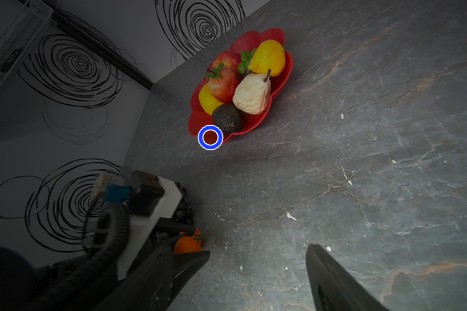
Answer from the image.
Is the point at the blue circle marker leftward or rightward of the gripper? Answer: Left for the point at the blue circle marker.
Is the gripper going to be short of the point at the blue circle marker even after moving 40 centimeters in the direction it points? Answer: nope
